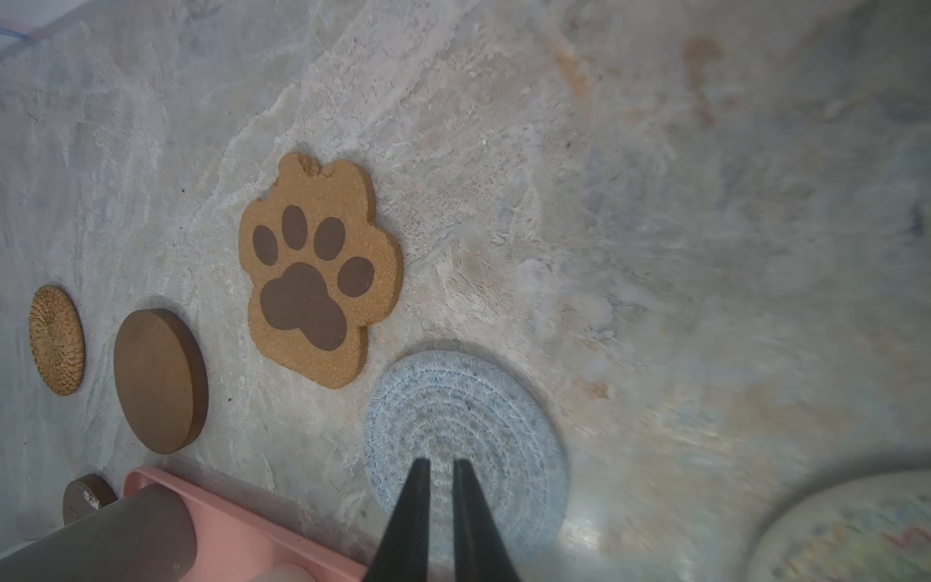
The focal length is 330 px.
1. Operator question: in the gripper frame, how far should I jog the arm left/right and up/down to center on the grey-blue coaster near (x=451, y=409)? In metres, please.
You'd move 0.01 m right and 0.03 m down.
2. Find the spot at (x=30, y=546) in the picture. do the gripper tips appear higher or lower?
The gripper tips are higher in the picture.
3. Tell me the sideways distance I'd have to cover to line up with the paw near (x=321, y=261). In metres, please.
Something like 0.07 m left.
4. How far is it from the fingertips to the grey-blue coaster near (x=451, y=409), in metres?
Roughly 0.07 m.
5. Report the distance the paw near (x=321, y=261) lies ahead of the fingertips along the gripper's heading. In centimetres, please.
It's 11 cm.
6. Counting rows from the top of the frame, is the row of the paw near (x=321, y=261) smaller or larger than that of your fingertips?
The row number is smaller for the paw near (x=321, y=261).
